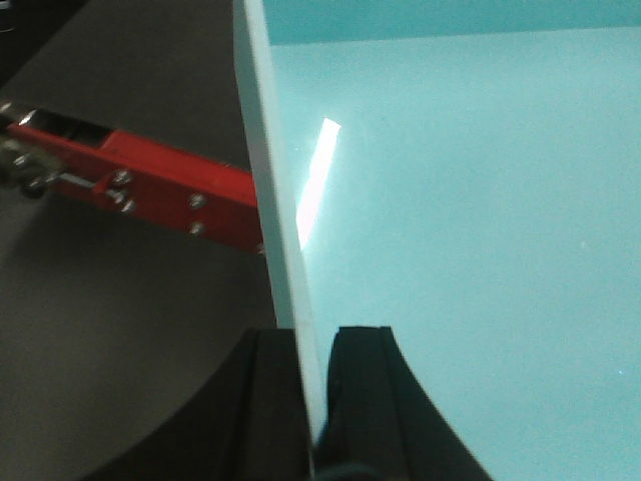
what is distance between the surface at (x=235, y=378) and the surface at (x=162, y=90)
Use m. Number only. 0.626
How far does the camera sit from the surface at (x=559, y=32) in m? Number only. 0.268
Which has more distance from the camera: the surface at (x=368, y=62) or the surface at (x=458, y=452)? surface at (x=368, y=62)
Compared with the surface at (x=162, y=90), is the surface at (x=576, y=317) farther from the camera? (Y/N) N
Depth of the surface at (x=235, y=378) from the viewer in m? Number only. 0.092
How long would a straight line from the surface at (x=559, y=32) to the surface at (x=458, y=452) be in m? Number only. 0.262
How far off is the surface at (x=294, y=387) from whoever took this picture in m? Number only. 0.091
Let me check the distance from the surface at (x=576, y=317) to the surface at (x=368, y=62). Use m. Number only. 0.150
